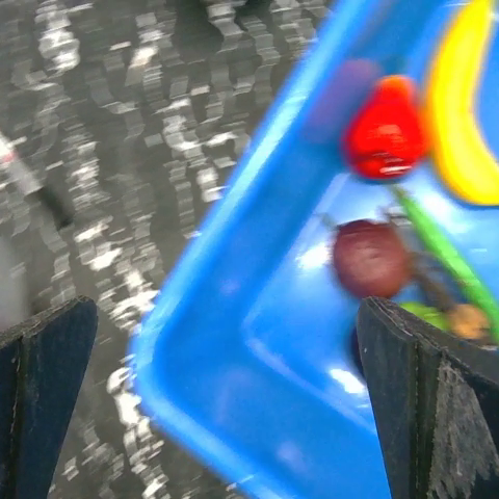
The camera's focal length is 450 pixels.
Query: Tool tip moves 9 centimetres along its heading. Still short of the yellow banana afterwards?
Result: yes
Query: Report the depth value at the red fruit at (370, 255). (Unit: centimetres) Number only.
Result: 30.4
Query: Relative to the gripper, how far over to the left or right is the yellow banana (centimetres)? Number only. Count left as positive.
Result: -17.0
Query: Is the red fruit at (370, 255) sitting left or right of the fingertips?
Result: right
